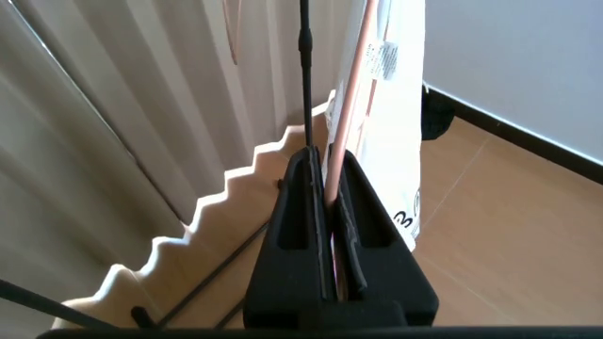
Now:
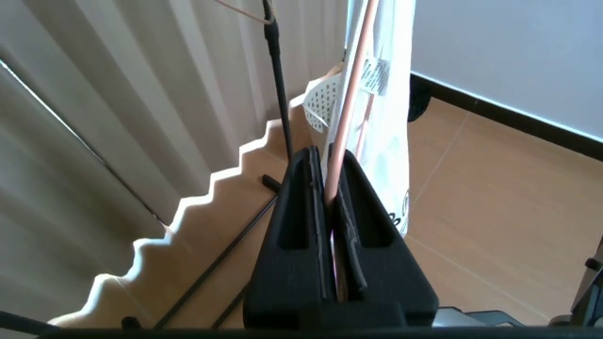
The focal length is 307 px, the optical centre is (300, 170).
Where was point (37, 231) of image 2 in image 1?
[61, 216]
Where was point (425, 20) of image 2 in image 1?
[453, 39]
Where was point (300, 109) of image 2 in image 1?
[321, 118]
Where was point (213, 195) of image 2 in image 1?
[227, 194]
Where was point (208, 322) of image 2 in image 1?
[213, 321]
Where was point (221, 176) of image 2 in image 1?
[235, 174]
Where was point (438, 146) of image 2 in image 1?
[456, 165]
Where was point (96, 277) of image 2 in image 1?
[111, 266]
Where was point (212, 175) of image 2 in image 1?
[226, 173]
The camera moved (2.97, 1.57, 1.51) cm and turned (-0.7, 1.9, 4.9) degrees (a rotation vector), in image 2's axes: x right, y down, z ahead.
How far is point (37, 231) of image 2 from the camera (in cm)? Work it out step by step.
Same point in image 1: (61, 216)
Lens distortion: too large to triangulate
Estimated depth ≈ 90.4 cm
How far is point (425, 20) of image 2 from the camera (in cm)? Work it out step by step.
Same point in image 1: (453, 39)
Lens distortion: small
With the camera's turn undone = (453, 39) rotated by (0.7, -1.9, -4.9) degrees = (430, 25)
Parallax in x = 430 - 425 = 5 px, too small to triangulate
Estimated depth ≈ 149.1 cm
